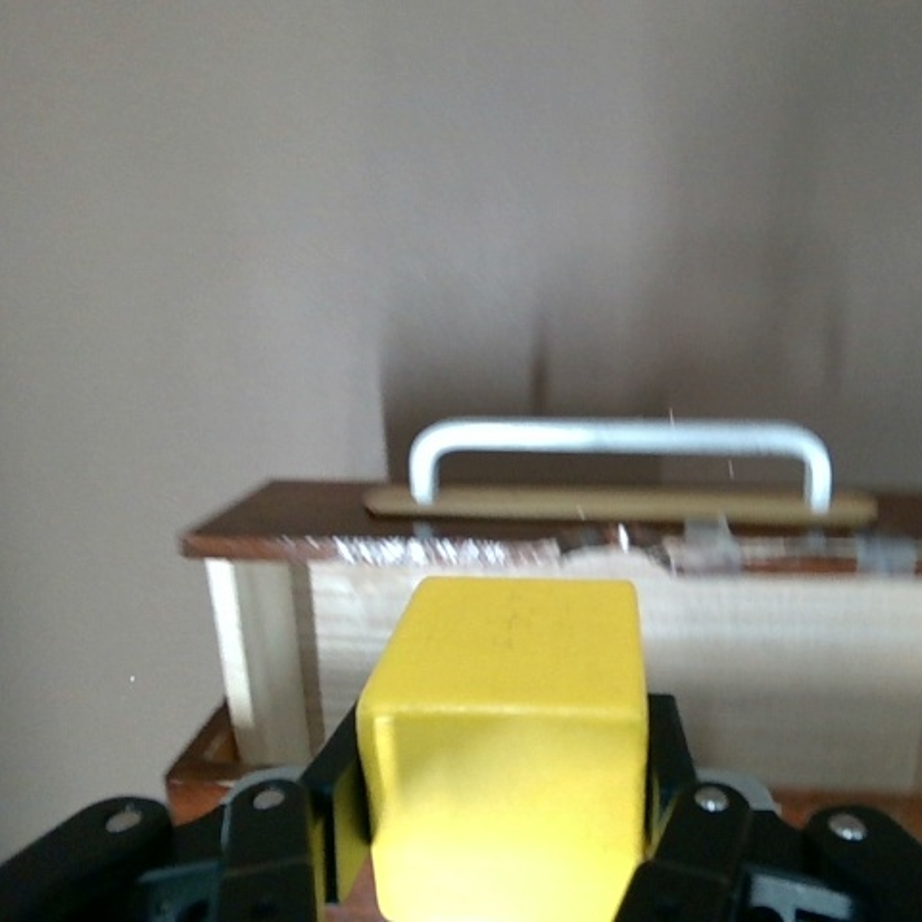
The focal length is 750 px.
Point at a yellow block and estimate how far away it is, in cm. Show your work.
Position in the image: (502, 702)
Opposite edges: (362, 750), (646, 750)
Apparent size = 646 - 362 = 284 px
Real size ≈ 4.9 cm
Distance from the camera = focal length * real size / apparent size = 750 * 4.9 / 284 = 12.9 cm
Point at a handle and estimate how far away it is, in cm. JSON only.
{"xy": [481, 433], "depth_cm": 29.0}
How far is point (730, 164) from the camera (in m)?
0.393
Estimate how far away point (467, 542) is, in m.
0.268
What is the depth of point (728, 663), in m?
0.347
